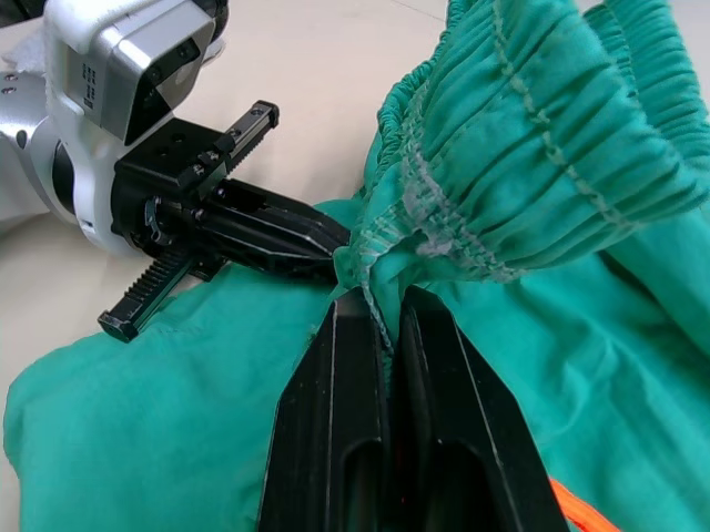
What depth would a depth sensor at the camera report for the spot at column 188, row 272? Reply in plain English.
Its depth is about 18.7 cm.

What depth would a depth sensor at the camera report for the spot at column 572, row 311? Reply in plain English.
Its depth is about 15.9 cm.

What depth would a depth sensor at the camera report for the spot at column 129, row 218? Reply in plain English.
Its depth is about 17.1 cm.

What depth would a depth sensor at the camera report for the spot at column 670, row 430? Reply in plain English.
Its depth is about 13.3 cm.

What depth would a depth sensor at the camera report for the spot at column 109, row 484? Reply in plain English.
Its depth is about 13.2 cm.

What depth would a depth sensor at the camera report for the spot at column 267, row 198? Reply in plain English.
Its depth is about 18.7 cm.

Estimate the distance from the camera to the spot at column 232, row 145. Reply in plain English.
The camera is 18.2 cm from the spot at column 232, row 145.

